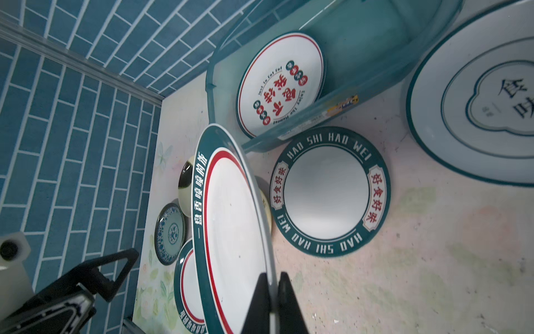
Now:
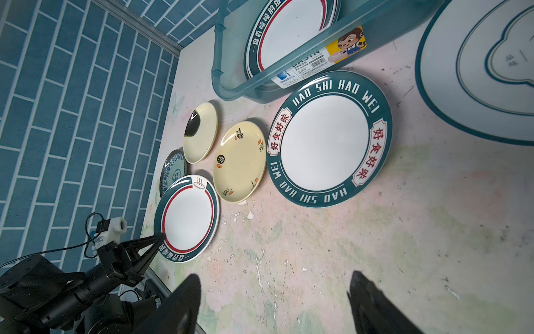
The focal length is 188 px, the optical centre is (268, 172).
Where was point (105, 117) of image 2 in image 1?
[87, 179]
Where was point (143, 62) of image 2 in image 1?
[124, 116]
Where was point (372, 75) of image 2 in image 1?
[365, 125]
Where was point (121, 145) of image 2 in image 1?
[107, 205]
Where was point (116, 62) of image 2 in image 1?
[96, 121]
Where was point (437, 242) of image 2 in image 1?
[464, 279]
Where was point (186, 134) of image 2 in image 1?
[180, 186]
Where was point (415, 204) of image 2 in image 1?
[434, 243]
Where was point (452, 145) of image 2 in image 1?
[455, 185]
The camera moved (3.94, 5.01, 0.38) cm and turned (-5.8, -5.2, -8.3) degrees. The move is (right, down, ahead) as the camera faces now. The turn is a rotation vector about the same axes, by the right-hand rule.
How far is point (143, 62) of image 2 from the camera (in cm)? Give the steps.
In image 1: (124, 116)
Lens distortion: small, but non-square pixels can throw off triangulation
Depth by eye: about 67.4 cm
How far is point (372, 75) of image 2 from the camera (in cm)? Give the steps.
In image 1: (365, 125)
Lens distortion: small, but non-square pixels can throw off triangulation
Depth by eye: about 25.2 cm
